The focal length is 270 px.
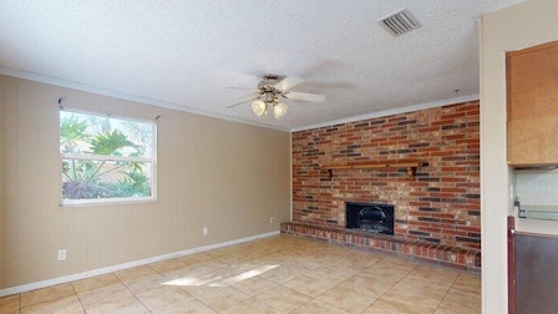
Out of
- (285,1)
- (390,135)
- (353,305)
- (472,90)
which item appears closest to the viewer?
(285,1)

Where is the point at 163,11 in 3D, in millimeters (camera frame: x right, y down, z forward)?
(-795, -968, 1826)

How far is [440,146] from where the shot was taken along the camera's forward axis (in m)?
4.24

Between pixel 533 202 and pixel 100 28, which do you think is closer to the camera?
pixel 100 28

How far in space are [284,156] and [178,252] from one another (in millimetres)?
2936

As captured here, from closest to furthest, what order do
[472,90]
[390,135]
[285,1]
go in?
[285,1] → [472,90] → [390,135]

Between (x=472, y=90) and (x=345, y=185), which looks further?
(x=345, y=185)

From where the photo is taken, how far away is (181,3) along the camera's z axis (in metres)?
1.75

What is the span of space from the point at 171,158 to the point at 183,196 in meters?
0.60

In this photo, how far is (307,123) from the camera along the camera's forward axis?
551 cm

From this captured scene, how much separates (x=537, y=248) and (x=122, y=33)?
321 cm

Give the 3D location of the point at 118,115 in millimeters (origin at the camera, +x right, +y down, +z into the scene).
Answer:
(-2074, -522, 3288)

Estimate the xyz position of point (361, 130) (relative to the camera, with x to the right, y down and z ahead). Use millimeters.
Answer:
(1392, -431, 5007)

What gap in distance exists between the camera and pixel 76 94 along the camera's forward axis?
2.94 m

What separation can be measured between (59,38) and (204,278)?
107 inches

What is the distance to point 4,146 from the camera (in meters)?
2.43

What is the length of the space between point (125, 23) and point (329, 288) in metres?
3.03

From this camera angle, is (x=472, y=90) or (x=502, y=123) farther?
(x=472, y=90)

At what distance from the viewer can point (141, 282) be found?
110 inches

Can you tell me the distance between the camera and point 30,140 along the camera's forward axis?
2591 mm

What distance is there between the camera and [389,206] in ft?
15.2

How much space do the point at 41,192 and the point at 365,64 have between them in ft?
11.9

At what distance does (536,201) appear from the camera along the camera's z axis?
3.41 m
